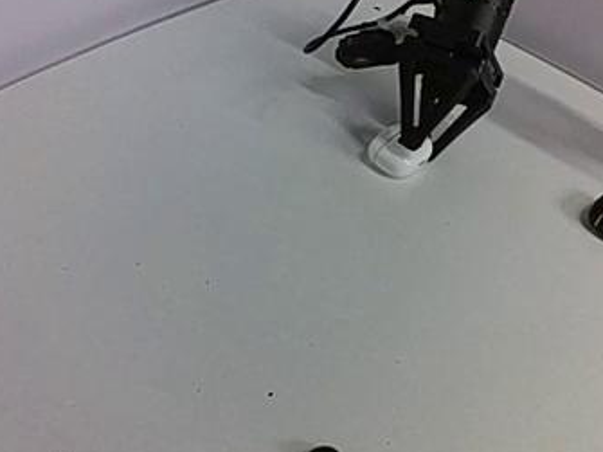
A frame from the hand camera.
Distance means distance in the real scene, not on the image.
[INFO] distance pixel (324,173) to pixel (297,258): 0.098 meters
[INFO] pixel (26,56) distance from viewpoint: 0.562 meters
[INFO] distance between pixel (351,366) and pixel (195,256): 0.132 meters
[INFO] camera depth of pixel (146,400): 0.339 meters
[INFO] pixel (195,256) depth value: 0.421 meters
